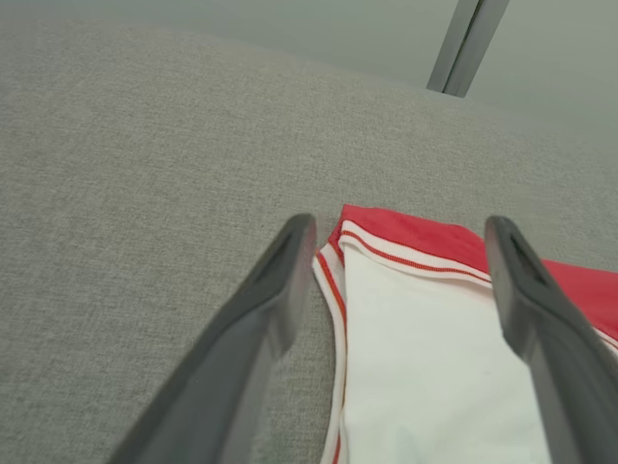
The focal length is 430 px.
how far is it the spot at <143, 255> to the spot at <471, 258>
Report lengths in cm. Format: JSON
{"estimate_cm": 16.7}

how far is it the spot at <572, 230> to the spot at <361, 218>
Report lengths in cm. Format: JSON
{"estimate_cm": 16.6}

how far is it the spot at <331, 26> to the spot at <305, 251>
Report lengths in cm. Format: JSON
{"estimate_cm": 64.3}

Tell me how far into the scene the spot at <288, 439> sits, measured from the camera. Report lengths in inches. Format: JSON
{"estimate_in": 6.8}

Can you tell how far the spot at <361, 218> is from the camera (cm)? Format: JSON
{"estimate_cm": 23.1}

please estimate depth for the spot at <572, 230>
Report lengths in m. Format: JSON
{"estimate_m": 0.276}

